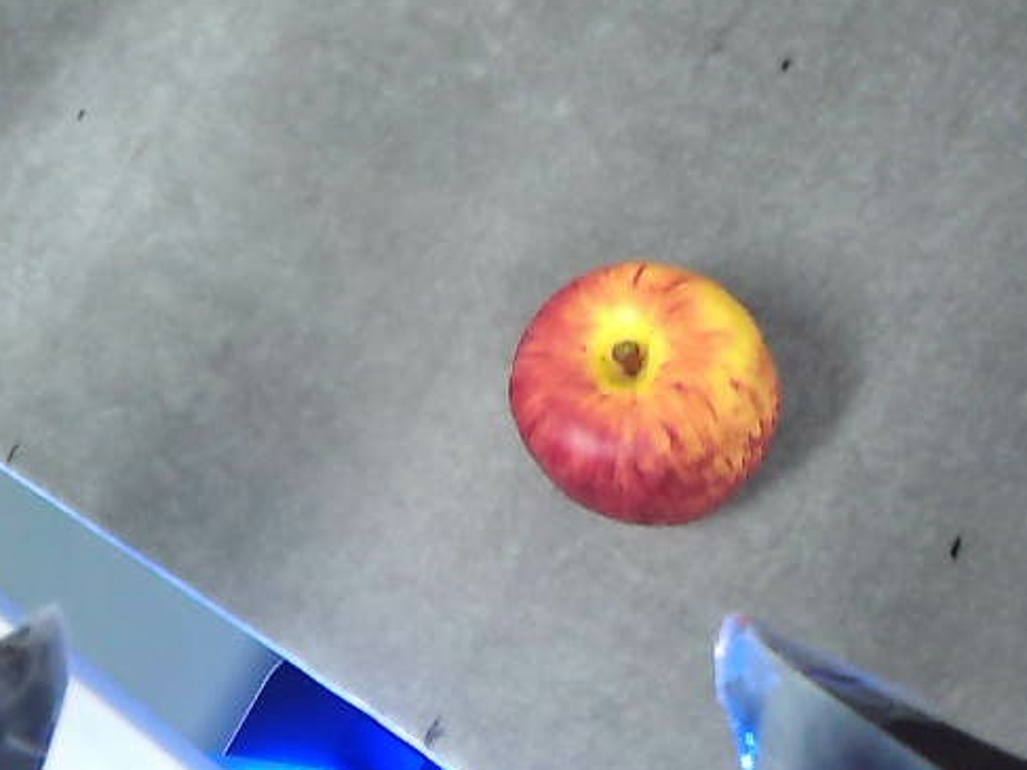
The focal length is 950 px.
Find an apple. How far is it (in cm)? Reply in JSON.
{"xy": [644, 393], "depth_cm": 24.7}
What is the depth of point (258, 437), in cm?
36.4
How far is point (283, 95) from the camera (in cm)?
40.2
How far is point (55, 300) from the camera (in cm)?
42.1
